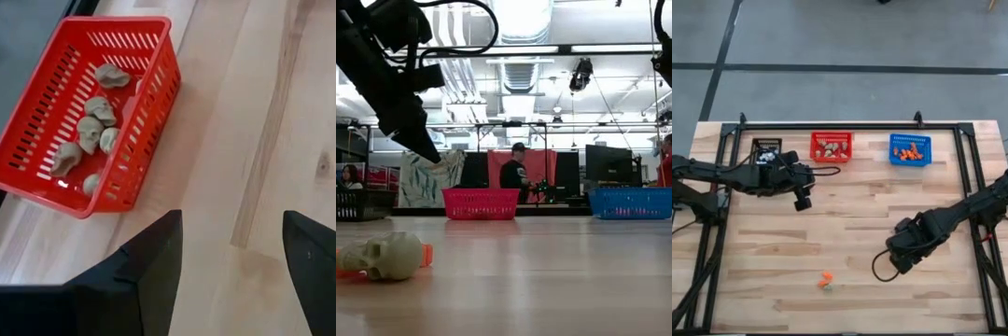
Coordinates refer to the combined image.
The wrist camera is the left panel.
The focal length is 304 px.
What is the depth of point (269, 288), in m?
0.190
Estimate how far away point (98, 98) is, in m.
0.265
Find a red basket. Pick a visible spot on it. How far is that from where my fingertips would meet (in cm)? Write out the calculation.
Where the fingertips would meet: pixel (234, 223), depth ≈ 11.0 cm
Red basket: pixel (35, 176), depth ≈ 25.5 cm
Forward = object depth - fingertip depth = 25.5 - 11.0 = 14.5 cm
Right of the fingertips ≈ -15.5 cm
Down from the fingertips ≈ -1.5 cm
Straight-line distance = √(forward² + right² + down²) = √(14.5² + (-15.5)² + (-1.5)²) = 21.3 cm
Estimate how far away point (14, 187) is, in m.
0.210
